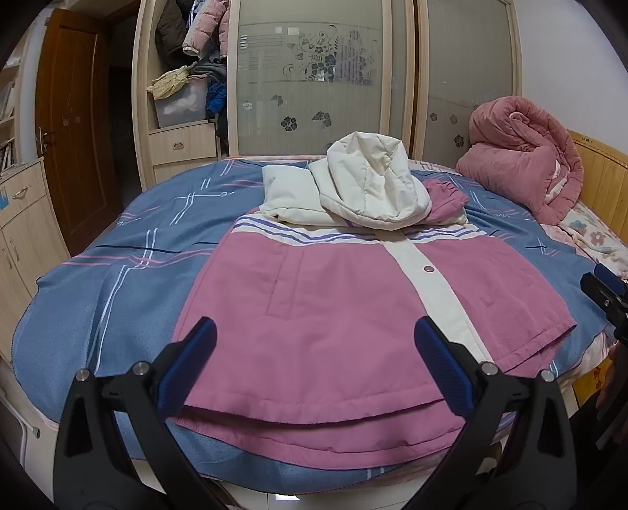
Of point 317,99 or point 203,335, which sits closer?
point 203,335

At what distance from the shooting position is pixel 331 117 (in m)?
1.07

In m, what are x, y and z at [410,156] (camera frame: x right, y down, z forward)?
(0.548, -0.532, 1.228)

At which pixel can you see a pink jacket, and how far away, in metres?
(334, 314), 0.231 metres

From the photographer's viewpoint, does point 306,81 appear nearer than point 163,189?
No

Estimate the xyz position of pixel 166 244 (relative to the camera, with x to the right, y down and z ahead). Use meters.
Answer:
(-0.245, -0.009, 0.346)

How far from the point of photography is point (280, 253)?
324 mm

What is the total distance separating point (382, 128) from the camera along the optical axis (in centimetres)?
110.5

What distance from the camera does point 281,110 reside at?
3.405ft

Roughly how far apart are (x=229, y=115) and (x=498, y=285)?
4.049 ft

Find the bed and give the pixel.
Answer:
[79, 298]

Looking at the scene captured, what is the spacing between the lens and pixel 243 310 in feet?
0.74

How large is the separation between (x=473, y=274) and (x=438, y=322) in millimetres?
122

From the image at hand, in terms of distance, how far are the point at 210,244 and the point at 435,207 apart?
41.6cm

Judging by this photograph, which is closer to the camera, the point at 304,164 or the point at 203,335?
the point at 203,335

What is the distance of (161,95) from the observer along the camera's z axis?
914mm

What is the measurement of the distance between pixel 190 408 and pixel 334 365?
0.13m

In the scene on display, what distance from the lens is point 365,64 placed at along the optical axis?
921mm

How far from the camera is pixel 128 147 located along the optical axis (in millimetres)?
1657

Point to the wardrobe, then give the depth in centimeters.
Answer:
[314, 79], 96.0 centimeters
